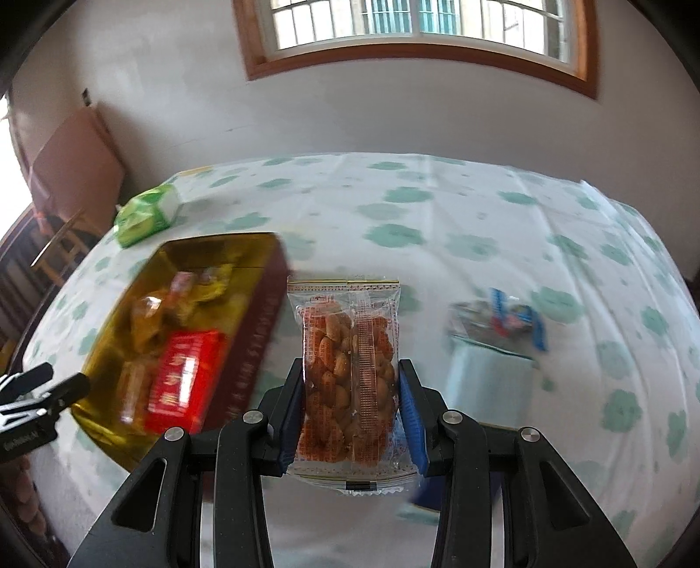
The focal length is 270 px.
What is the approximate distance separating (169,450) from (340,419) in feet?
0.214

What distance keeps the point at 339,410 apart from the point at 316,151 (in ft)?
4.169

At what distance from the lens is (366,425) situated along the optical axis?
3.85 inches

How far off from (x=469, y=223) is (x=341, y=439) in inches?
11.61

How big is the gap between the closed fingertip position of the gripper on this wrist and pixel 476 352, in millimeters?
79

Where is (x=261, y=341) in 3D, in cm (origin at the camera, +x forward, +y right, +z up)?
(20.6, -7.1, -3.6)

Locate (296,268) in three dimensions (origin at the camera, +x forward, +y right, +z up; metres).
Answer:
(0.280, -0.057, 0.029)

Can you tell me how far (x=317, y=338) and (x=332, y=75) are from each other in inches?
46.77

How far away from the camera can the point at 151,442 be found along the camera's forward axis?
0.524 ft

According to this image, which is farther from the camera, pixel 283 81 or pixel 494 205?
pixel 283 81

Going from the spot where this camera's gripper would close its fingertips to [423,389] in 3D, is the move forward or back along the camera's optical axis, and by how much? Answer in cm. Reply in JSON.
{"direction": "back", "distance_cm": 3.6}

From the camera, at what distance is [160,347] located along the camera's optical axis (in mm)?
218

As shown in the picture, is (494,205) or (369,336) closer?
(369,336)

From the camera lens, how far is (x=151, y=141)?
1.254 meters

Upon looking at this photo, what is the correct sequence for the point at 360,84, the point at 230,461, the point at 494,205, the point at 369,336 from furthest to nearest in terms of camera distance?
the point at 360,84
the point at 494,205
the point at 369,336
the point at 230,461

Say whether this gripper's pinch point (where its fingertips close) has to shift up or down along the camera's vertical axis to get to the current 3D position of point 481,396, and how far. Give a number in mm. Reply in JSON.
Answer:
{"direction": "down", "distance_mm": 23}

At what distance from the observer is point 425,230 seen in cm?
29.9

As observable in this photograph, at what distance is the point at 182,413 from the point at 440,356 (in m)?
0.209

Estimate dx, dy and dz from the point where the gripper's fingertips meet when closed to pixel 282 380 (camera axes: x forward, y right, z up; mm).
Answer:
(69, -54, -29)

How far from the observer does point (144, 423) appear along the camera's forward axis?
16.3cm

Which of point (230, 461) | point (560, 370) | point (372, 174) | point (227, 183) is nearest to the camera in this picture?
point (230, 461)

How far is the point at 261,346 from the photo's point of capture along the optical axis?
207 millimetres

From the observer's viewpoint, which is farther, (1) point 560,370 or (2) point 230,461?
(1) point 560,370

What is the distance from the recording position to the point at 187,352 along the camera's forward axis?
0.205m

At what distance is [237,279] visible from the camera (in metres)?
0.279

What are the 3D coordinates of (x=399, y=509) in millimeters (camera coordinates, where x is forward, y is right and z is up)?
(128, 30, -134)

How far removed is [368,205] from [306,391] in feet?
0.968
